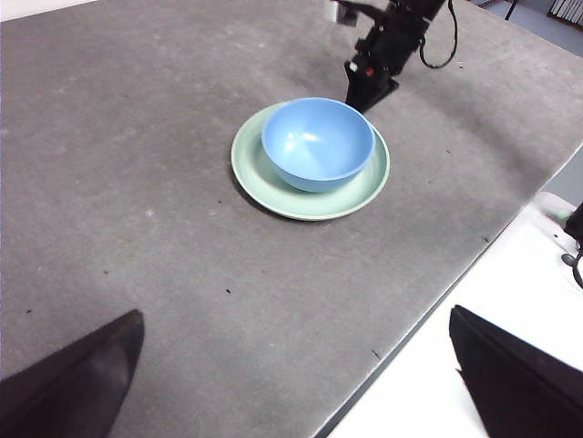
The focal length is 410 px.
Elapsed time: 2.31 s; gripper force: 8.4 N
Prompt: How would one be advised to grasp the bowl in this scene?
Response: Gently, by its rim.

Prompt: Which is farther away in this picture, pixel 554,122 or the desk seen at 137,137?
Response: Pixel 554,122.

Prompt: Could you estimate how far pixel 51,157 is from the camera? Measure in cm. A rough figure will do.
Response: 51 centimeters.

Prompt: Is the green plate seen at 300,203 at less than 100 centimeters from the camera? (yes/no)
Response: Yes.

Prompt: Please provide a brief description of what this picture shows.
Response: The picture shows a blue bowl resting on a pale green plate on a dark grey surface, with black mechanical parts visible near the edges.

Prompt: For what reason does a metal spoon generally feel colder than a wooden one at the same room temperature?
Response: Metal conducts heat away from the skin more quickly than wood does.

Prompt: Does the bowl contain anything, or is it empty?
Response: The bowl appears to be empty.

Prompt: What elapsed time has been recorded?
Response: 2.31 s

